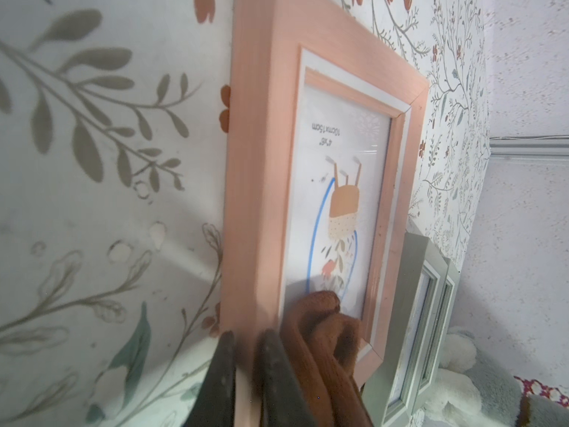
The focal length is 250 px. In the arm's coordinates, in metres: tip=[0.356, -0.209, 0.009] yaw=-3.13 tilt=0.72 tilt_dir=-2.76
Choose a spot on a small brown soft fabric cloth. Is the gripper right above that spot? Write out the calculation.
Small brown soft fabric cloth: at (319, 333)
Where the gripper would land: (233, 322)
Gap right in the picture ~ 0.033 m
Gap up in the picture ~ -0.010 m
Picture right, in the arm's axes = (cos(yaw), sin(yaw)) = (cos(-3.13), sin(-3.13)) = (-1.000, -0.012)
Picture up, in the arm's axes = (-sin(yaw), cos(yaw)) = (0.012, -1.000)
Move = gap right * picture right + gap up * picture up = 0.033 * (-1.000, -0.012) + (-0.010) * (0.012, -1.000) = (-0.033, 0.010) m
Target = tip + move = (0.356, -0.209) + (-0.033, 0.010) = (0.323, -0.199) m
Distance to move = sqrt((-0.033)**2 + 0.010**2) = 0.034 m
Lined up (within 0.02 m)? 0.034 >= 0.02, so no
